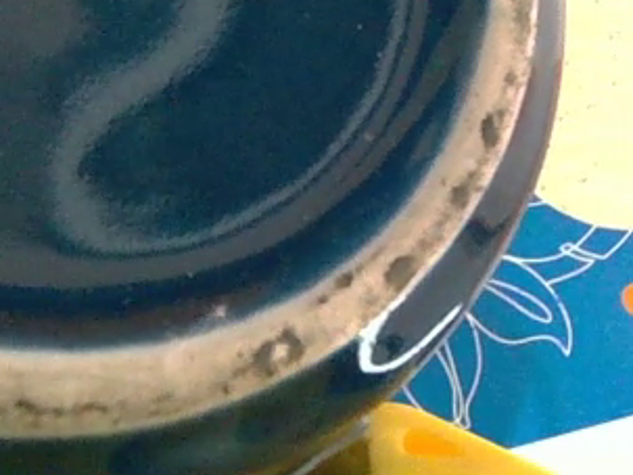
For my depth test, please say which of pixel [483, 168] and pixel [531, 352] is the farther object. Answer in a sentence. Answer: That would be pixel [531, 352].
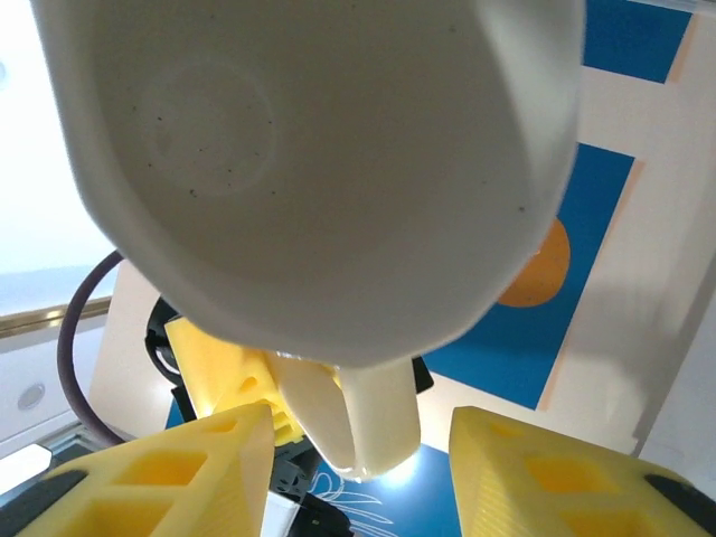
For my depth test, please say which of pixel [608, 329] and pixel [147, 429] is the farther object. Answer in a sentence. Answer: That would be pixel [147, 429].
